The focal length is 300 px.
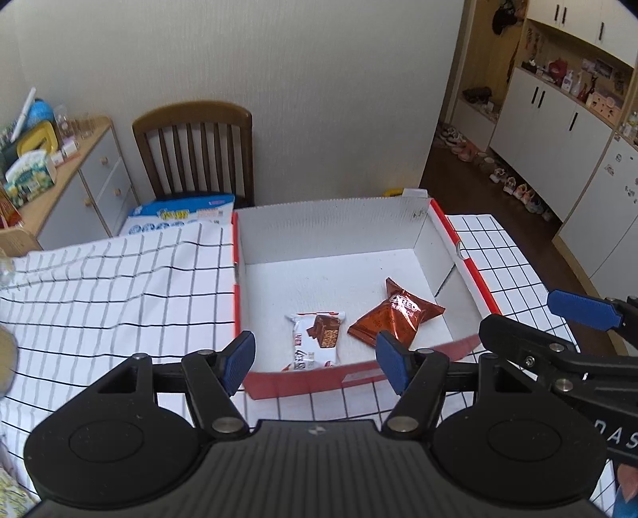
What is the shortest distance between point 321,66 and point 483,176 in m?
1.86

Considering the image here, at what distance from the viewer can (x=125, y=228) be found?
880mm

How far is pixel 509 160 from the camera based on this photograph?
1.91 m

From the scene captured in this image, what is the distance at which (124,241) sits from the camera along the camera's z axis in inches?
17.76

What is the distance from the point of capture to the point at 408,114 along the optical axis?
1.04 m

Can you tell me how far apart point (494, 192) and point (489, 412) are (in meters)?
2.42

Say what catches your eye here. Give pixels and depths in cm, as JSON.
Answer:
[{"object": "sideboard", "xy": [78, 207], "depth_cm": 61.6}, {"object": "orange Oreo pack", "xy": [394, 314], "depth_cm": 34.4}, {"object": "white wafer pack", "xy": [315, 340], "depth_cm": 33.4}, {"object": "box", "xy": [331, 223], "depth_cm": 40.2}, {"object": "chair", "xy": [195, 151], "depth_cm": 96.9}, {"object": "blue pack", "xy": [179, 213], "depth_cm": 94.2}]

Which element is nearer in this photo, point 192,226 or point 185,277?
point 185,277

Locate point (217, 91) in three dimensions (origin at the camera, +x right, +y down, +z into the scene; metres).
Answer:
(-0.325, -0.582, 0.836)

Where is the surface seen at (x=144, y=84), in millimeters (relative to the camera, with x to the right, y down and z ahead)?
(-563, -599, 733)

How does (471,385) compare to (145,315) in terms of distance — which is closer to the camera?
(471,385)

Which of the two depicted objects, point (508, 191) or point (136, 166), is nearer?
point (136, 166)

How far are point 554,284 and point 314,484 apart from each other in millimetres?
2010

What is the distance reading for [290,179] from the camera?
3.891 ft

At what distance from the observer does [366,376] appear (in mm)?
294

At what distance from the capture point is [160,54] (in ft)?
2.21

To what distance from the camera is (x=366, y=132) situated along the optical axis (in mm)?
1084

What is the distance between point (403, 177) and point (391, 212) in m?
1.00
